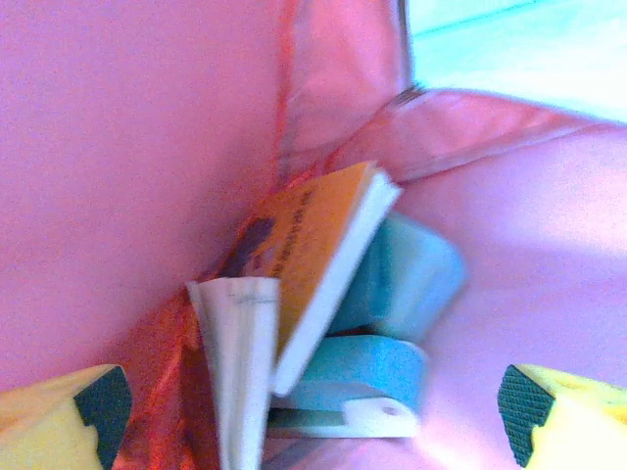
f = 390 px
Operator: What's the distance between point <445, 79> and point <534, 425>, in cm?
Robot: 43.7
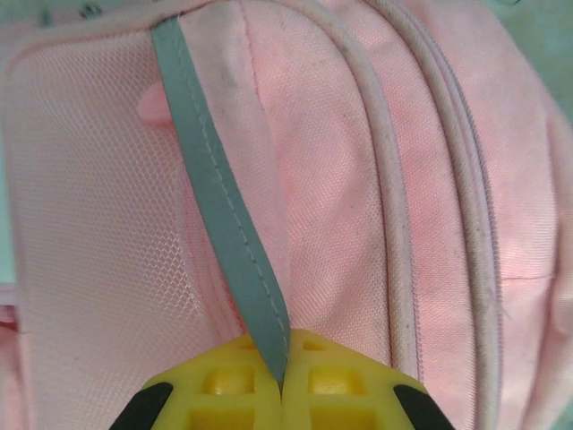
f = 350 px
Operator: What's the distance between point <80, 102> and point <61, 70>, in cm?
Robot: 1.0
